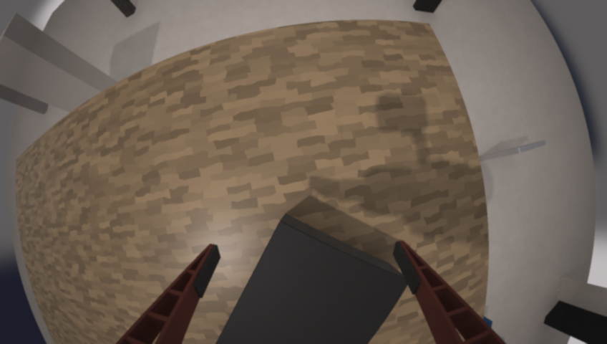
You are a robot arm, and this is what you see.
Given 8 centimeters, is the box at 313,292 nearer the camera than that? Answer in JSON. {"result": false}
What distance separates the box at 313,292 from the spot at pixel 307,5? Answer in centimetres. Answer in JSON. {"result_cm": 157.7}
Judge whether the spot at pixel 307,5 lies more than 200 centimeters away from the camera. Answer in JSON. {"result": false}
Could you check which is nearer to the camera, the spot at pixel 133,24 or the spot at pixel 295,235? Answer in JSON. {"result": "spot at pixel 295,235"}
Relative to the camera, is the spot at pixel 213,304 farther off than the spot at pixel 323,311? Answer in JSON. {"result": true}
